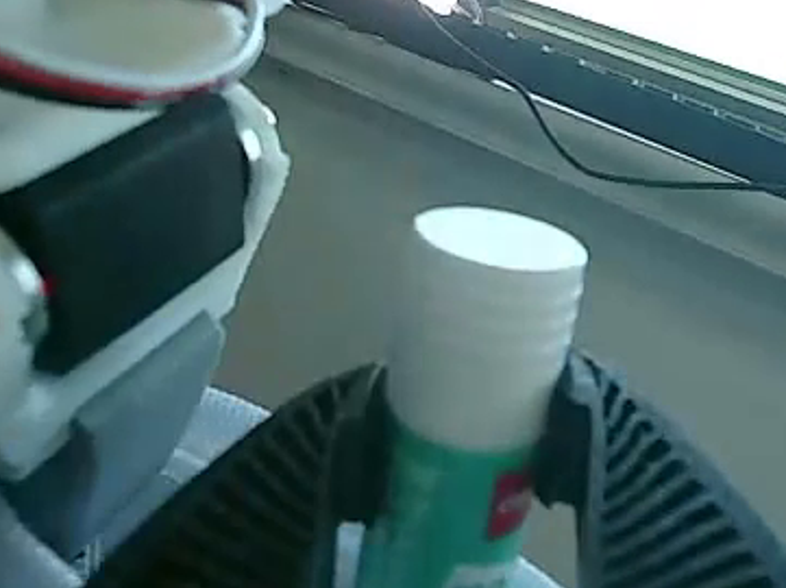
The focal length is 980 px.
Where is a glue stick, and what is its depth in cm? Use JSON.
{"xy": [495, 277], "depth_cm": 10.7}
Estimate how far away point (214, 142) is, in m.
0.12
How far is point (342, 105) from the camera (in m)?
0.54
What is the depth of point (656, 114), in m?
0.44
